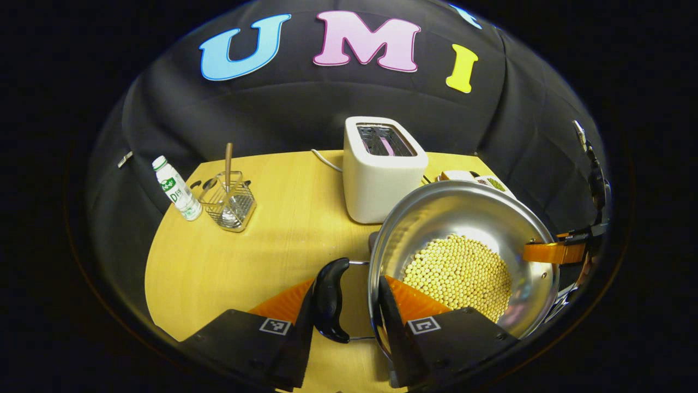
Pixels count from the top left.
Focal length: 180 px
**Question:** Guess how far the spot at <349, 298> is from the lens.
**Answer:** 23.6 cm.

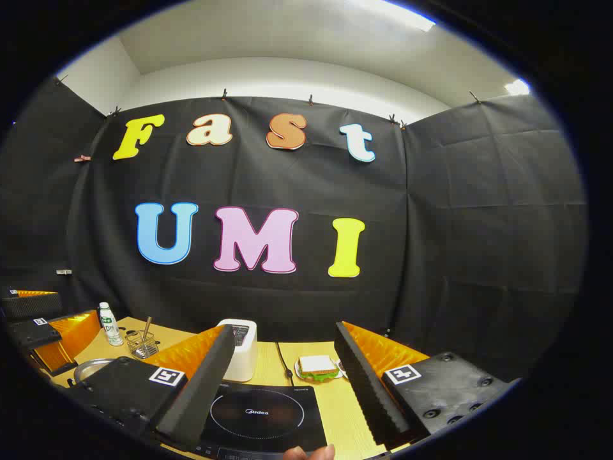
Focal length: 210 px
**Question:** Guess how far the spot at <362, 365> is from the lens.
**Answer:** 8.0 cm.

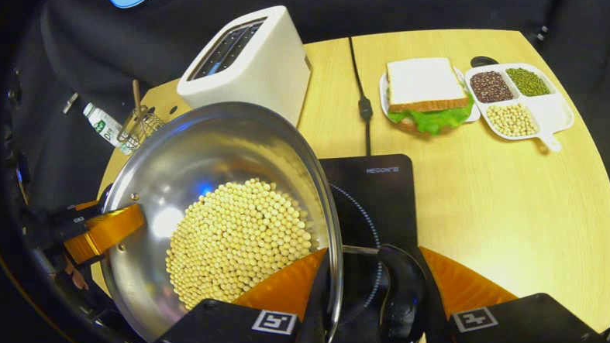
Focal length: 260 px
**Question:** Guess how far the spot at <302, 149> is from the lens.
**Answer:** 14.2 cm.

